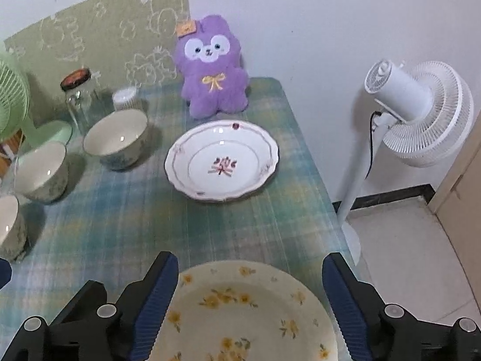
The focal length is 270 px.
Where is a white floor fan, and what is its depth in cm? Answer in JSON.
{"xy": [425, 123], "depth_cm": 52.0}
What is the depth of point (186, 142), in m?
0.443
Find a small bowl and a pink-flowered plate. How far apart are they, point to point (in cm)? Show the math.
Small bowl: at (115, 139), depth ≈ 45.3 cm
Pink-flowered plate: at (220, 161), depth ≈ 43.9 cm
Difference in the image plane ≈ 20.6 cm
Depth difference = 45.3 − 43.9 = 1.4 cm
Straight-line distance = √(difference in the image plane² + depth difference²) = √(20.6² + 1.4²) = 20.6 cm
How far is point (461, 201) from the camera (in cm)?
95.6
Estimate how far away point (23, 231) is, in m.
0.319
